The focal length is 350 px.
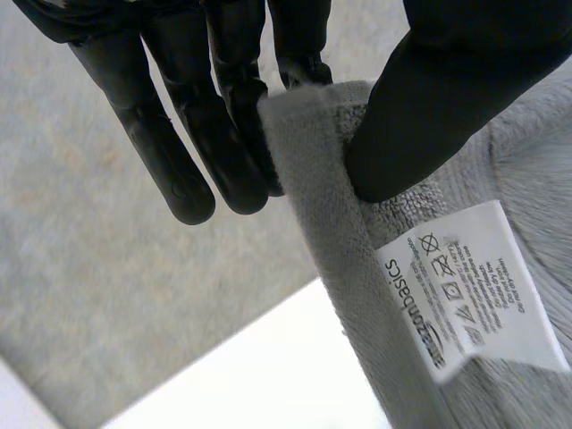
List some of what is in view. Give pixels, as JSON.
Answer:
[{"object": "label", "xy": [465, 296]}]

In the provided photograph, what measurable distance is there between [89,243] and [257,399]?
387 millimetres

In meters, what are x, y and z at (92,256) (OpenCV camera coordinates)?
(-0.340, 0.067, 0.610)

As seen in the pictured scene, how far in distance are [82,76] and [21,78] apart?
88 millimetres

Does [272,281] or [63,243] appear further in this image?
[272,281]

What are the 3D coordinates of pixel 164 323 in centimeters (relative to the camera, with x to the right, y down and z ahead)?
(-23.0, 20.0, 65.5)

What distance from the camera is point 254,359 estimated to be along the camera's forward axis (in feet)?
1.934

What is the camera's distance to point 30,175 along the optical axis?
573mm

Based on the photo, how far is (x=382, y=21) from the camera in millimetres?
756

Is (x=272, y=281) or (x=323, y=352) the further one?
(x=272, y=281)

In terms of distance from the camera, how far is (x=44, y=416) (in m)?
0.598

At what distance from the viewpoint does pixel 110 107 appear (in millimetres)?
604

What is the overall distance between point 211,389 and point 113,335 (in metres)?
0.208

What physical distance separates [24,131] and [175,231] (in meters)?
0.289

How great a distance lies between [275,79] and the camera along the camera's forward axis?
690mm

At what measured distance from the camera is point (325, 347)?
1.690 feet

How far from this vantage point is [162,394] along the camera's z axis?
25.44 inches
